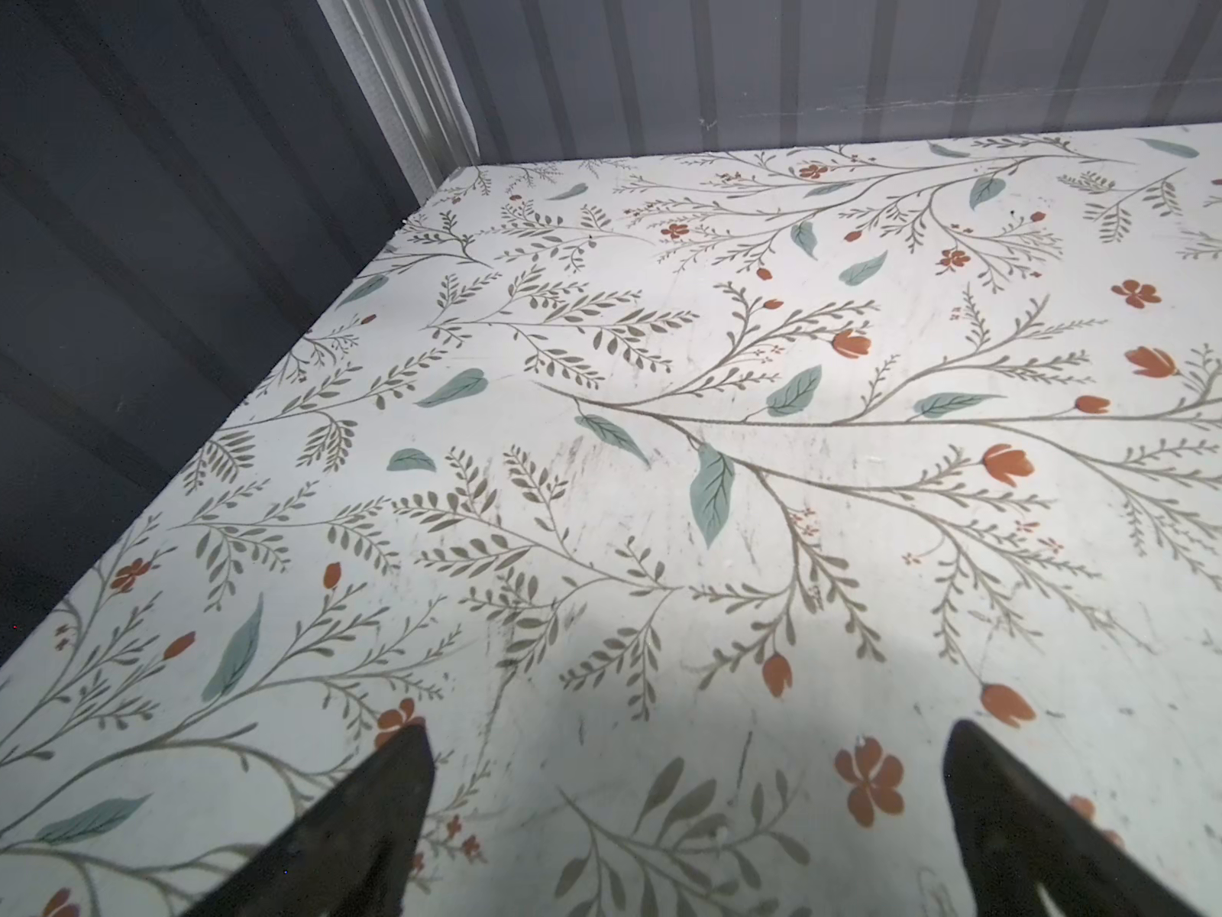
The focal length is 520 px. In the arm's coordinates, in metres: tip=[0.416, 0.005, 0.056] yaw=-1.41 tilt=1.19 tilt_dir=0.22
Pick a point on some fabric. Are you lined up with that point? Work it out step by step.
Fabric: at (734, 466)
Spot straight below the gripper: (706, 802)
Error right in the picture ≈ 0.015 m
Error up in the picture ≈ 0.096 m
Picture right, in the arm's axes = (cos(yaw), sin(yaw)) = (cos(-1.41), sin(-1.41)) = (0.160, -0.987)
Picture up, in the arm's axes = (-sin(yaw), cos(yaw)) = (0.987, 0.160)
Move = error right · picture right + error up · picture up = 0.015 · (0.160, -0.987) + 0.096 · (0.987, 0.160) = (0.097, 0.001) m
Goal = tip + move = (0.416, 0.005) + (0.097, 0.001) = (0.513, 0.006) m
Distance to move = √(0.097² + 0.001²) = 0.097 m
Lined up (within 0.02 m)? 0.097 ≥ 0.02, so no
